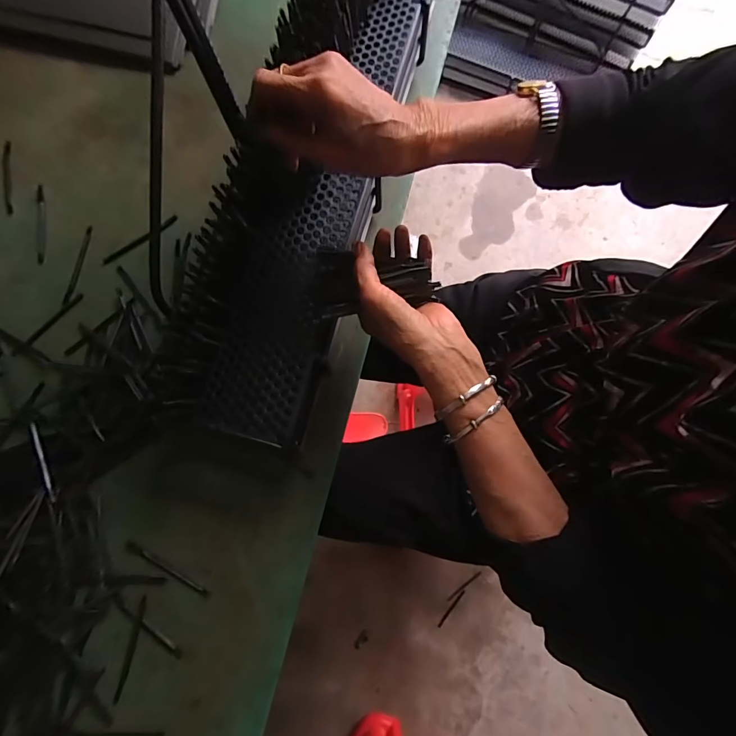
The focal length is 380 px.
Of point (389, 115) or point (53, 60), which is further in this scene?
point (53, 60)

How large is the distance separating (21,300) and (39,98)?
29.3 centimetres

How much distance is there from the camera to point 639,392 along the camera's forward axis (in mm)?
258

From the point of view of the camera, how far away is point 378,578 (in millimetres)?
979

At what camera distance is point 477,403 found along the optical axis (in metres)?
0.299

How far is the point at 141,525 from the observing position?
429mm

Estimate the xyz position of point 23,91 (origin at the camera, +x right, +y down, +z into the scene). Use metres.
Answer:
(-0.476, -0.382, 0.531)

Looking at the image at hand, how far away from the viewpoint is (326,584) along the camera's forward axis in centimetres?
96.8

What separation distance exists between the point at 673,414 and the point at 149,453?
19.04 inches

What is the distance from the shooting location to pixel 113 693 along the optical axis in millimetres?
399

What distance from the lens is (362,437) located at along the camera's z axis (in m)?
1.003

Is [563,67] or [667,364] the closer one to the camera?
[667,364]

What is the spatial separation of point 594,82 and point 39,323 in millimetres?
630

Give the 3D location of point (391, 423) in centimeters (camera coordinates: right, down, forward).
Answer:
(6.3, 14.9, 103.7)

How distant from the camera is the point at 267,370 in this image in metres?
0.377

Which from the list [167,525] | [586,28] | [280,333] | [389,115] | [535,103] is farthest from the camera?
[586,28]

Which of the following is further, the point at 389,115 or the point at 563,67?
the point at 563,67

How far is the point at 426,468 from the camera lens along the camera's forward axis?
1.576 feet

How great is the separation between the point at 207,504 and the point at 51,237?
0.398 metres

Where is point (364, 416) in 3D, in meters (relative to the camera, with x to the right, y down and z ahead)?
(-0.010, 0.130, 1.030)

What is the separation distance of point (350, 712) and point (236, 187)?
113.6cm

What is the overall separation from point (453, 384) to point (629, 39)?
1.380 metres

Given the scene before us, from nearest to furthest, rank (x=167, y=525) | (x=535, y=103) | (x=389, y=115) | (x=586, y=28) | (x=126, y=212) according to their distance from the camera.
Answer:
1. (x=389, y=115)
2. (x=535, y=103)
3. (x=167, y=525)
4. (x=126, y=212)
5. (x=586, y=28)
